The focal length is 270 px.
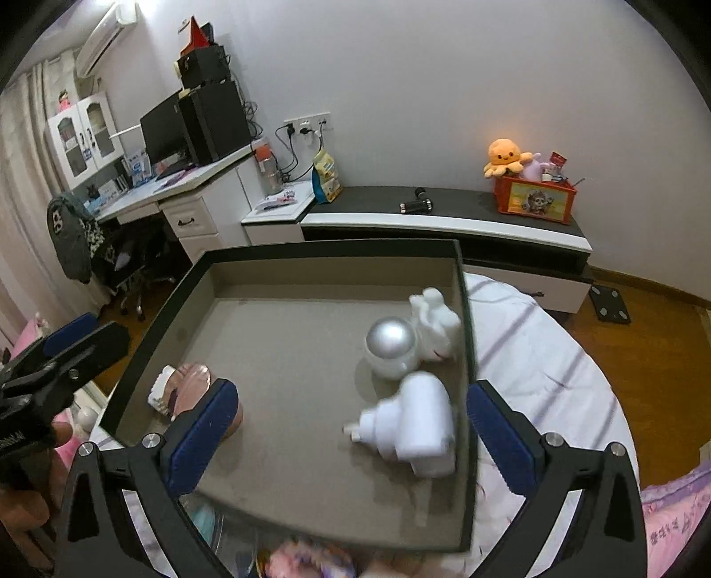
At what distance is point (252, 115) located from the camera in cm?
109.3

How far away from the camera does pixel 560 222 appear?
0.83 meters

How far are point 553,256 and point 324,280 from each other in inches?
37.69

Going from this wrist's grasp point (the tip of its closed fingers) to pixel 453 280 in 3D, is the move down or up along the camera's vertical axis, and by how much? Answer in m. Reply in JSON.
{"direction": "up", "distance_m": 0.059}

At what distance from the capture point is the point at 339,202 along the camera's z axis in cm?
114.8

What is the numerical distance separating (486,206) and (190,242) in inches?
51.52

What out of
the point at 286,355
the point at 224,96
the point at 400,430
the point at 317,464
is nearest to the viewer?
the point at 400,430

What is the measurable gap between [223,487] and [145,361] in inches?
5.47

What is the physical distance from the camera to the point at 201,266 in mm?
286

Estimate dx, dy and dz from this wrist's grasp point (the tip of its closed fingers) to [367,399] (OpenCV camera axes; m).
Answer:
(0.012, 0.035, 0.068)

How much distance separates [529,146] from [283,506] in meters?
1.34

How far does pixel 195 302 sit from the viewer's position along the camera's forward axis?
0.911 feet

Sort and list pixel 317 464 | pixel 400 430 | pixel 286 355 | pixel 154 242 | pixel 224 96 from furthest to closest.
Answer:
pixel 154 242 → pixel 224 96 → pixel 286 355 → pixel 317 464 → pixel 400 430

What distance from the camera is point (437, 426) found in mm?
125

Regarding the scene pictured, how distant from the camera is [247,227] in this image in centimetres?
115.4

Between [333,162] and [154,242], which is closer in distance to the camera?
[333,162]

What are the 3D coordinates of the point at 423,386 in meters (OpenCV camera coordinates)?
(0.041, 0.046, 0.147)

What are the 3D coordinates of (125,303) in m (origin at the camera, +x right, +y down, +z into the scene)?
(-1.733, -0.016, 1.591)

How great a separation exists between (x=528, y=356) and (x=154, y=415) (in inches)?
13.74

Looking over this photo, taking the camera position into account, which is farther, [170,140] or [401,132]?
[170,140]

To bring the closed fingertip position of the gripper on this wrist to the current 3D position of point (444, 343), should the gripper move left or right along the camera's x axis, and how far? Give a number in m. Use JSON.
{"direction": "right", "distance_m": 0.059}

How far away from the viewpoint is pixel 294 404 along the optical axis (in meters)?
0.20

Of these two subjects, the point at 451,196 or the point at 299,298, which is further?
the point at 451,196

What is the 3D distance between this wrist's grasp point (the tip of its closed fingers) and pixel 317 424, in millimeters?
83

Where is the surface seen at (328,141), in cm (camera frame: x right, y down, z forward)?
(-10.4, -77.3, 112.8)

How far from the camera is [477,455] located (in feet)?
0.36

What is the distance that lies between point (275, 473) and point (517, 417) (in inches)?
6.47
